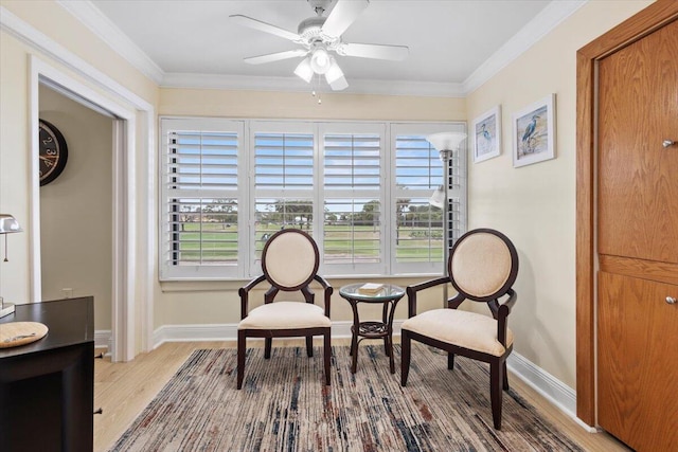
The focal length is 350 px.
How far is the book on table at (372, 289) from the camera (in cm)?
272.9
